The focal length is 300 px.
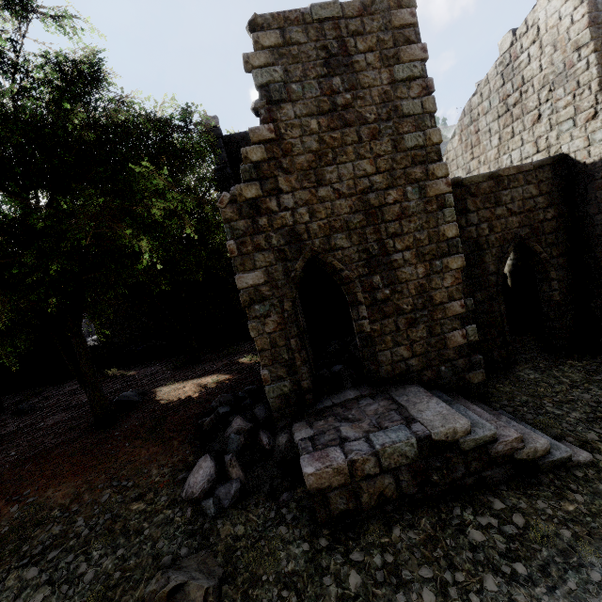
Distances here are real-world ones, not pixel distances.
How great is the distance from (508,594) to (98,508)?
7955 millimetres

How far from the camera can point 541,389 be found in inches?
344

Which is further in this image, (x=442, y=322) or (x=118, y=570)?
(x=442, y=322)

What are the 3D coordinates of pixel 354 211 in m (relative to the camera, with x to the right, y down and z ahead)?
(1.37, -2.31, 7.75)

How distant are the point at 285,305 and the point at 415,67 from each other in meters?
6.85

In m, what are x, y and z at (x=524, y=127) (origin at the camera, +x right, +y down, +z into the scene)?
(8.14, -6.32, 10.97)

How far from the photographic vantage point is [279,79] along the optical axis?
23.6 ft

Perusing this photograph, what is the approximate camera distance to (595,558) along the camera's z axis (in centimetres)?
475

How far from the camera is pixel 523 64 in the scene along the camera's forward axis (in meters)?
10.4

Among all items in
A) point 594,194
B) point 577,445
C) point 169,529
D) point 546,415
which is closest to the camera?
point 169,529

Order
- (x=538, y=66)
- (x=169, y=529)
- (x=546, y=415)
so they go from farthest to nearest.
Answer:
(x=538, y=66), (x=546, y=415), (x=169, y=529)

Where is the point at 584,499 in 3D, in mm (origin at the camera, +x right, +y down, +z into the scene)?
(5381, 3757, 5711)

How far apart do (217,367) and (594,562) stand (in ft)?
43.2

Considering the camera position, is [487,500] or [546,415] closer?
[487,500]

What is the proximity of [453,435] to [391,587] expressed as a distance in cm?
273

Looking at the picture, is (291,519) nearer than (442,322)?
Yes

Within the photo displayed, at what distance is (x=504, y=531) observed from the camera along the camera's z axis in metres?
5.31

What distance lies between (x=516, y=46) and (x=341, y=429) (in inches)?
547

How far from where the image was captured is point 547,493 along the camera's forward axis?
590cm

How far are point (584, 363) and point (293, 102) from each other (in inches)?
460

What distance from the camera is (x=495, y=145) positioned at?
12.4 meters

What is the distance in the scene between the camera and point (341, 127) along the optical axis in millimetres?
7543

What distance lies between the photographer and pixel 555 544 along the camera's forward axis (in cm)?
507
